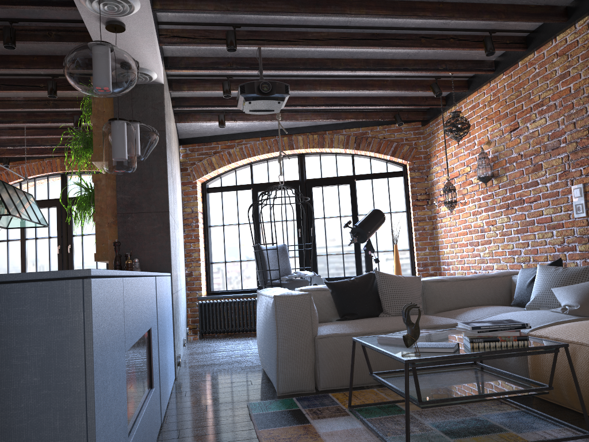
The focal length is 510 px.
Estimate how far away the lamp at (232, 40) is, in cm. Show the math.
Endpoints: (233, 26), (234, 52)
Actual size ≈ 19.7 cm
Size in pixels = √((234 − 233)² + (52 − 26)²) = 26 px
Distance = focal length × actual size ÷ size in pixels = 510 × 19.7 ÷ 26 = 386.4 cm
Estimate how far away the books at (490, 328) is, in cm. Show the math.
Endpoints: (457, 328), (529, 324)
Actual size ≈ 33.5 cm
Size in pixels = √((529 − 457)² + (328 − 324)²) = 72 px
Distance = focal length × actual size ÷ size in pixels = 510 × 33.5 ÷ 72 = 237.3 cm
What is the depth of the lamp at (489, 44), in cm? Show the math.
Endpoints: (488, 32), (493, 55)
Actual size ≈ 19.9 cm
Size in pixels = √((493 − 488)² + (55 − 32)²) = 24 px
Distance = focal length × actual size ÷ size in pixels = 510 × 19.9 ÷ 24 = 422.9 cm
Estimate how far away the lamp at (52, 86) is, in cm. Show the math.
Endpoints: (51, 76), (52, 98)
Actual size ≈ 20.1 cm
Size in pixels = √((52 − 51)² + (98 − 76)²) = 22 px
Distance = focal length × actual size ÷ size in pixels = 510 × 20.1 ÷ 22 = 466.0 cm
